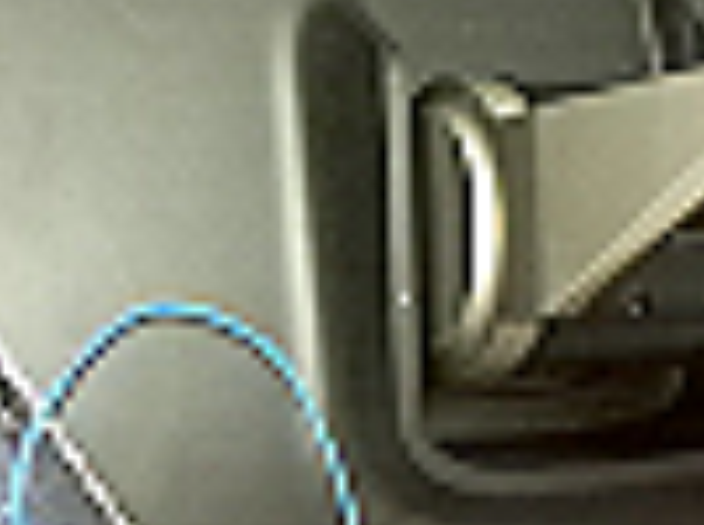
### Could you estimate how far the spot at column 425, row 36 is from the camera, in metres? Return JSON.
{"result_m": 0.480}

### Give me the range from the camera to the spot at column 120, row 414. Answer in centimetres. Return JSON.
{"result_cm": 36.1}

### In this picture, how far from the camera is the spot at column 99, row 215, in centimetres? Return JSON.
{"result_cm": 36.7}

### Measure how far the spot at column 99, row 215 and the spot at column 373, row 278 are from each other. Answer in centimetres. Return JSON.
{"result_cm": 11.3}

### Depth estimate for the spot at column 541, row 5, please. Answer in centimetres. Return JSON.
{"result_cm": 50.4}

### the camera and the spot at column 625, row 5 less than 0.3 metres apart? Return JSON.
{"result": false}

